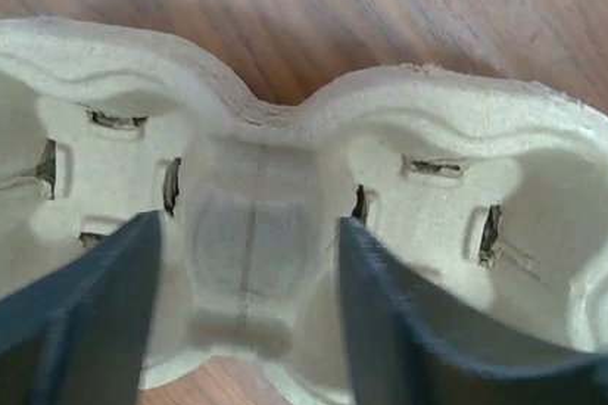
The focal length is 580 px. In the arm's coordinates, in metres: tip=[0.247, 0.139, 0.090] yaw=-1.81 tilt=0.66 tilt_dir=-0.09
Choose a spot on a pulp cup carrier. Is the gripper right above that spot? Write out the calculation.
Pulp cup carrier: at (255, 145)
Spot straight below the gripper: (247, 228)
Gap right in the picture ≈ 0.003 m
Gap up in the picture ≈ 0.023 m
Picture right, in the arm's axes = (cos(yaw), sin(yaw)) = (cos(-1.81), sin(-1.81)) = (-0.237, -0.972)
Picture up, in the arm's axes = (-sin(yaw), cos(yaw)) = (0.972, -0.237)
Move = gap right × picture right + gap up × picture up = 0.003 × (-0.237, -0.972) + 0.023 × (0.972, -0.237) = (0.022, -0.008) m
Goal = tip + move = (0.247, 0.139) + (0.022, -0.008) = (0.269, 0.131) m
Distance to move = √(0.022² + (-0.008)²) = 0.023 m
Lined up (within 0.02 m)? 0.023 ≥ 0.02, so no
